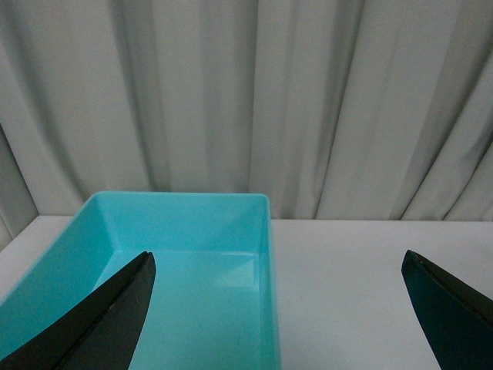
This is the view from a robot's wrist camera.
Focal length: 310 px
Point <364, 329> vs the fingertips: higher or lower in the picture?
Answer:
lower
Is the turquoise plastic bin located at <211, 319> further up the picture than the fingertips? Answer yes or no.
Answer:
no
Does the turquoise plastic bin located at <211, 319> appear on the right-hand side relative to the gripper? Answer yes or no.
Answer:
no
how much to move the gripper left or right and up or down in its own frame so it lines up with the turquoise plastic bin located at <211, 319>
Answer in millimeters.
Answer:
left: 51, down: 253
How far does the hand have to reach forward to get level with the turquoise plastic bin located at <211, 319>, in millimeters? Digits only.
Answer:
166
